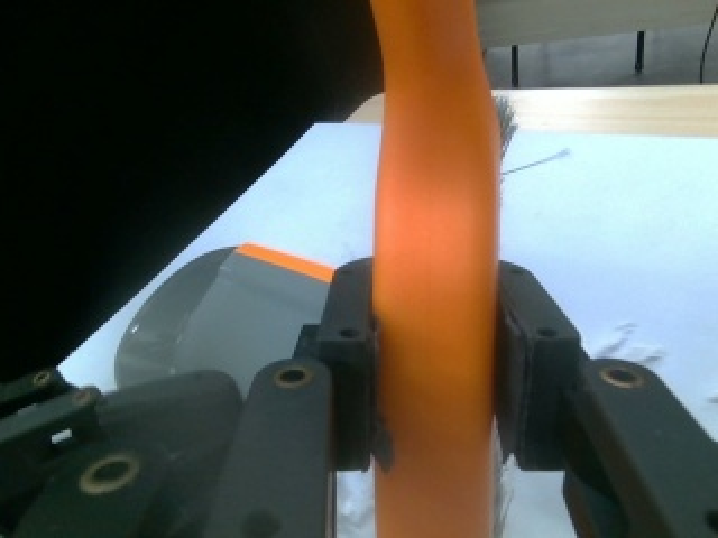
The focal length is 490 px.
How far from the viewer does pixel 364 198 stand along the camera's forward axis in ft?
1.341

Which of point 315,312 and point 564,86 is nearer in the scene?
point 315,312

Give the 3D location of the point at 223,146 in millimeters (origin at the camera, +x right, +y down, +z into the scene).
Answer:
(-217, -197, 798)

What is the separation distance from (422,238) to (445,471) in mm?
42

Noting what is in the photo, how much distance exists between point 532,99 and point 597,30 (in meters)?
1.062

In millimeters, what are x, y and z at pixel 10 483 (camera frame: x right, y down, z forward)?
(-96, 59, 139)

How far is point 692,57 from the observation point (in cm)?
129.5

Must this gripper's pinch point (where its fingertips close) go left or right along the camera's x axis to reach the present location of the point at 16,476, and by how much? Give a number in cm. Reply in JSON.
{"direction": "left", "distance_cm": 10.9}

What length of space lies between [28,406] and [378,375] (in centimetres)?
12.4

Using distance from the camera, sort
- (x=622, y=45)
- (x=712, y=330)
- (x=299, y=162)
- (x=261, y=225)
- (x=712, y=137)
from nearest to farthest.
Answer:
(x=712, y=330), (x=712, y=137), (x=261, y=225), (x=299, y=162), (x=622, y=45)

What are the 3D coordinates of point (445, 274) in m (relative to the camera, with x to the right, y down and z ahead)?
(0.015, 0.001, 0.081)

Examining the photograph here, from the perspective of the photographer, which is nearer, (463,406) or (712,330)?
(463,406)

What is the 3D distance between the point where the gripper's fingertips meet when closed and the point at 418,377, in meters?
0.030

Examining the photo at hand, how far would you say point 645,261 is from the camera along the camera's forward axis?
0.260 meters

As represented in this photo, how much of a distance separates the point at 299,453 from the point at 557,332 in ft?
0.141

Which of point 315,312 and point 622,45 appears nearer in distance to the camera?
point 315,312

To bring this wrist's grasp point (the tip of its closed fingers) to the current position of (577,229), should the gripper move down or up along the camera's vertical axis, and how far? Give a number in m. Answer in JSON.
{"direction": "up", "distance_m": 0.031}

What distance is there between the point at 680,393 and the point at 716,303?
0.054m

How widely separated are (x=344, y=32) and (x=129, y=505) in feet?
3.446

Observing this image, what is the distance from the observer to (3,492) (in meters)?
0.139

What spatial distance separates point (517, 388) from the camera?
7.7 centimetres

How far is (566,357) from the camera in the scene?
7.2 centimetres

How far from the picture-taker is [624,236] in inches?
10.92

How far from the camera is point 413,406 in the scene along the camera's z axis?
8.5cm

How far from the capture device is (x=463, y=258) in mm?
81

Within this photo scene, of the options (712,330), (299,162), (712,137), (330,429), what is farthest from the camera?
(299,162)

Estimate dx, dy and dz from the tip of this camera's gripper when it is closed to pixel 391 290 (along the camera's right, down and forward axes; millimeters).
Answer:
(-9, -3, -27)
